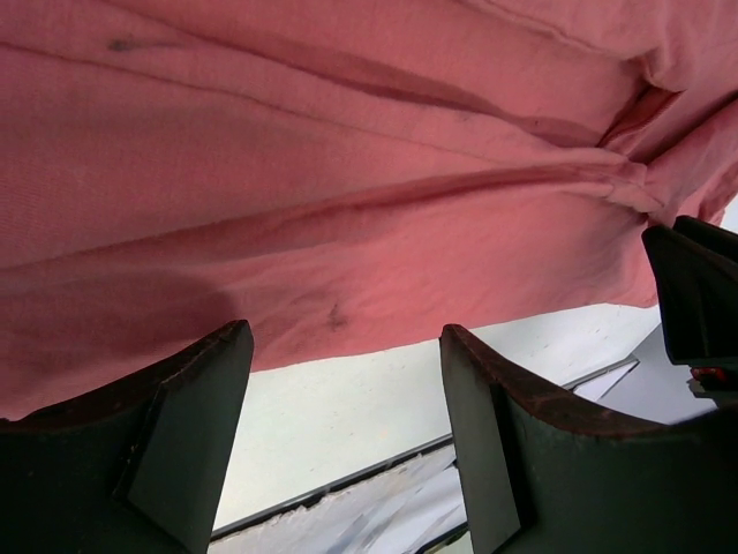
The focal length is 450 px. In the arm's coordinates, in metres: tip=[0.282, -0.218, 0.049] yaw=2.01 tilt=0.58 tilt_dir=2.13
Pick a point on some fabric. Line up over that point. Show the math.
Fabric: at (354, 176)
Where the gripper would land: (309, 287)
Offset right in the picture ~ 0.010 m
Offset up in the picture ~ 0.053 m
Picture right, in the arm's axes = (cos(yaw), sin(yaw)) = (cos(2.01), sin(2.01)) = (-0.425, 0.905)
Picture up, in the arm's axes = (-sin(yaw), cos(yaw)) = (-0.905, -0.425)
Move = offset right * picture right + offset up * picture up = 0.010 * (-0.425, 0.905) + 0.053 * (-0.905, -0.425) = (-0.052, -0.013) m
New position = tip + move = (0.282, -0.218) + (-0.052, -0.013) = (0.230, -0.231) m
Length of the move = sqrt((-0.052)**2 + (-0.013)**2) = 0.054 m
Lined up to begin with (within 0.02 m)? 0.054 >= 0.02, so no
